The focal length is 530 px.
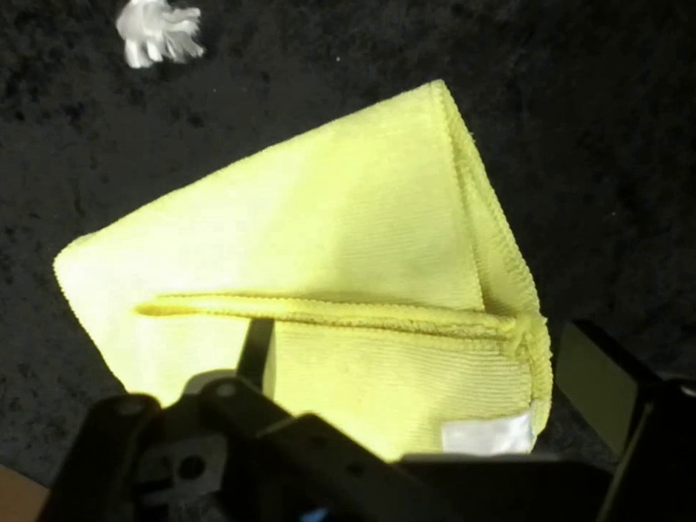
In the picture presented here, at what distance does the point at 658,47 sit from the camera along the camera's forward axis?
0.183 metres

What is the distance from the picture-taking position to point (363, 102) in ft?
0.656

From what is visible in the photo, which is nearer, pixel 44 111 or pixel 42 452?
pixel 44 111

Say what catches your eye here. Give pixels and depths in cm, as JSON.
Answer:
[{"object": "small white label", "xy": [487, 435], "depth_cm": 20.8}]

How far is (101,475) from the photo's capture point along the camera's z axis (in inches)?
3.40

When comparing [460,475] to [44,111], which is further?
[44,111]

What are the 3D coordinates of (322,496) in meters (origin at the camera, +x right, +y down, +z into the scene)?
(-0.004, 0.036, 0.080)

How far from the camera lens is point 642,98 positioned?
0.189 meters

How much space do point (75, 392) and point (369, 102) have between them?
0.199 metres

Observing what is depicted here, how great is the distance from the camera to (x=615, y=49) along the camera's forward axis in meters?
0.185

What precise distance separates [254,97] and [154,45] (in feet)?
0.130

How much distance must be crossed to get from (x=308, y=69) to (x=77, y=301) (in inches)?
5.12

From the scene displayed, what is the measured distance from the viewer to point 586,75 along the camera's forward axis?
189mm

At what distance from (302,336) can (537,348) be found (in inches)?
3.57

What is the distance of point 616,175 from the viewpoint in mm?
199

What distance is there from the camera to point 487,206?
199mm

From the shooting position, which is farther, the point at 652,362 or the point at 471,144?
the point at 652,362

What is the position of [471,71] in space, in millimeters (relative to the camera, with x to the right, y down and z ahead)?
(44, -68, 192)
